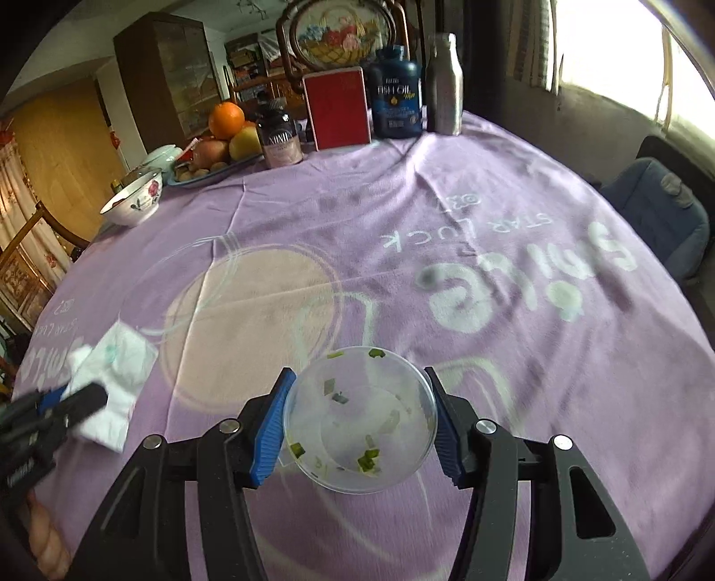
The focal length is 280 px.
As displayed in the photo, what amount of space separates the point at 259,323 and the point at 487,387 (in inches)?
6.03

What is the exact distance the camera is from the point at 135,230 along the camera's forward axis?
35.0cm

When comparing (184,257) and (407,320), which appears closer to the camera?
(407,320)

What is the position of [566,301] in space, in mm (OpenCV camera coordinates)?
(155, -2, 163)

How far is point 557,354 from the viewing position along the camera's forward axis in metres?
0.14

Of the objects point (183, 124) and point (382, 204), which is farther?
point (183, 124)

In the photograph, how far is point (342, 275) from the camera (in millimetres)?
206

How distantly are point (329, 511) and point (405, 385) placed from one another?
0.250ft

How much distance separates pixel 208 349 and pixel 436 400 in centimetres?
15.8

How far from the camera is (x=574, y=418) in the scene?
0.11 metres

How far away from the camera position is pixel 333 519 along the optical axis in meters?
0.10

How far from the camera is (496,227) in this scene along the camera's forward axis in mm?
226

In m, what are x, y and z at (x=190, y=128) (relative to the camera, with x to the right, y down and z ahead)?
(-1.473, -1.533, 1.696)

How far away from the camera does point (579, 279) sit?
0.17m

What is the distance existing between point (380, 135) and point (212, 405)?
476 mm

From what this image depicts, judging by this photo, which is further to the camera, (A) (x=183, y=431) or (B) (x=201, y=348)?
(B) (x=201, y=348)

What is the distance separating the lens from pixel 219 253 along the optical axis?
248mm
